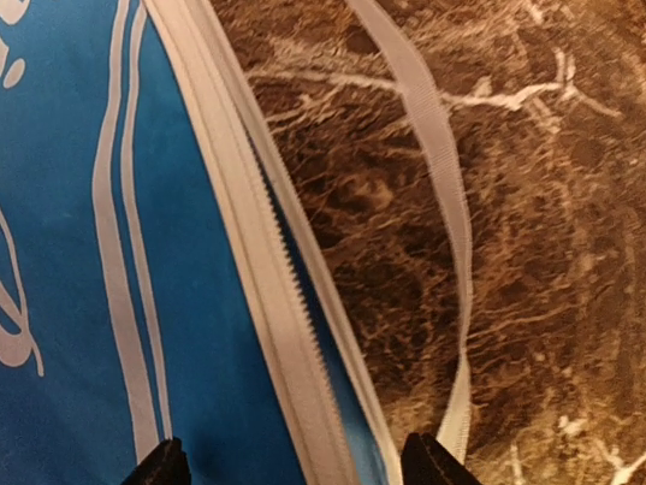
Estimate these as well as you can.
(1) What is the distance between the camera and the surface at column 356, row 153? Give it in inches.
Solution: 6.1 inches
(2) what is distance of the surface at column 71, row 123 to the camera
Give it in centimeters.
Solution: 11.1 centimeters
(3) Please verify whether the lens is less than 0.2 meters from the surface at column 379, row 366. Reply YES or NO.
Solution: YES
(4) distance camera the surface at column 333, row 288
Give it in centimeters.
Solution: 14.8 centimeters
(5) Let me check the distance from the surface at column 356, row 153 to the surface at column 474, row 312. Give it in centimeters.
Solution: 7.9 centimeters
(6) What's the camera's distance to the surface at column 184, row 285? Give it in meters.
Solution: 0.110 meters
